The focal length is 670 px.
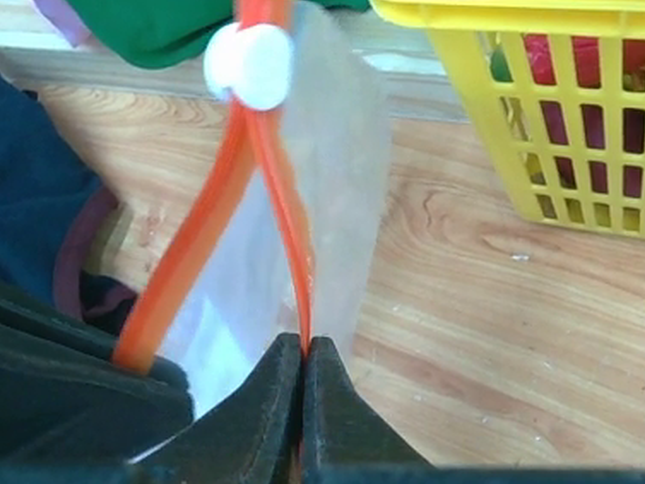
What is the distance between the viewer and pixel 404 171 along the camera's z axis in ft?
1.46

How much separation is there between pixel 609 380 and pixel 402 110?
0.22 metres

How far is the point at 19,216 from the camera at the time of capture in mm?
462

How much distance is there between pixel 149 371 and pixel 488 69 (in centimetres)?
15.9

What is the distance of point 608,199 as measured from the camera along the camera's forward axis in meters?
0.32

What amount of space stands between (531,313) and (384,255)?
0.321 ft

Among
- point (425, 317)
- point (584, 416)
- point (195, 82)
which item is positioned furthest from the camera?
point (195, 82)

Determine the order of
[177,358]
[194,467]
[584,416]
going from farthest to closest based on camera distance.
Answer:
1. [584,416]
2. [177,358]
3. [194,467]

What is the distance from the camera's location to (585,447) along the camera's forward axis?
1.124 feet

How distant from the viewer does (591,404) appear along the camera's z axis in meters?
0.35

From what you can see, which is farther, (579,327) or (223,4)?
(223,4)

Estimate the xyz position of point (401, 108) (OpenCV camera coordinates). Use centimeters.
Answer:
(5.3, -8.9, 45.0)

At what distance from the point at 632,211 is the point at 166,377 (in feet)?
0.83

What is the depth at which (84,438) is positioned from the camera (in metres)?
0.18

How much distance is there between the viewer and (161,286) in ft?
0.56

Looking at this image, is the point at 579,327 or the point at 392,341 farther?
the point at 392,341

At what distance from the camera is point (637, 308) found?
0.36 metres

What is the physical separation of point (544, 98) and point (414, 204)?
18.6 cm

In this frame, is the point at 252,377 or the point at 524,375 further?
the point at 524,375

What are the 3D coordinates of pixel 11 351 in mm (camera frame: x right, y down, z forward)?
(-70, 25, 149)

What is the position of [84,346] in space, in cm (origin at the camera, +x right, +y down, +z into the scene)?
(-6.5, 2.8, 18.0)

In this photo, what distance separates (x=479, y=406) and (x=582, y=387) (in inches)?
2.21

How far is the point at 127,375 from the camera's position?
0.595 feet
